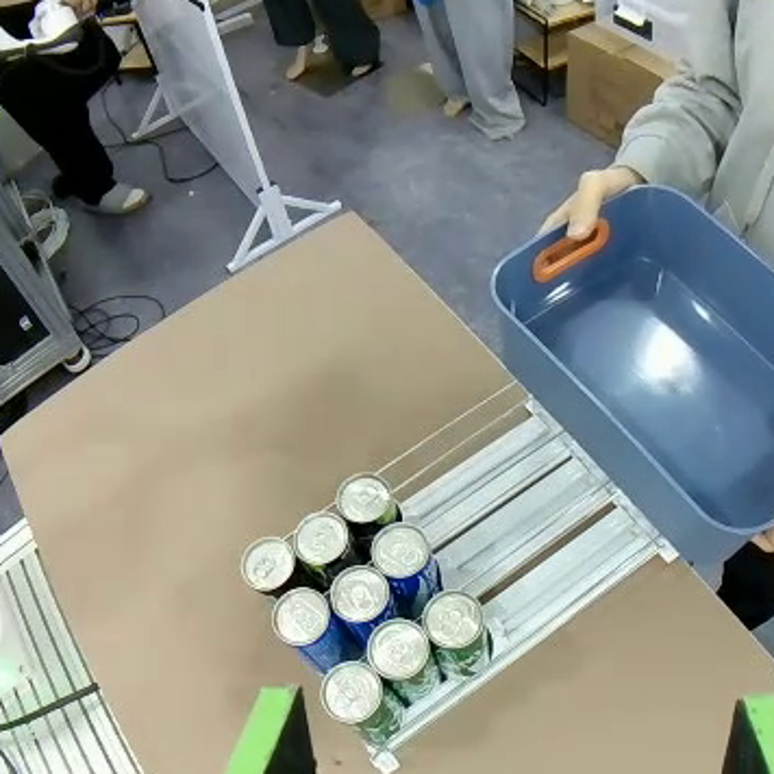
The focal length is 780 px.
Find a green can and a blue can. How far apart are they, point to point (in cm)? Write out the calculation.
Green can: pixel (455, 625), depth ≈ 64.6 cm
Blue can: pixel (403, 555), depth ≈ 67.3 cm
Offset in the image plane ≈ 7.3 cm
Depth offset = 67.3 - 64.6 = 2.7 cm
Distance = √(offset in the image plane² + depth offset²) = √(7.3² + 2.7²) = 7.8 cm
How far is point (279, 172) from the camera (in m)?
2.337
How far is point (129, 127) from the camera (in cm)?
252.7
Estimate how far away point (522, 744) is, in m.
0.733
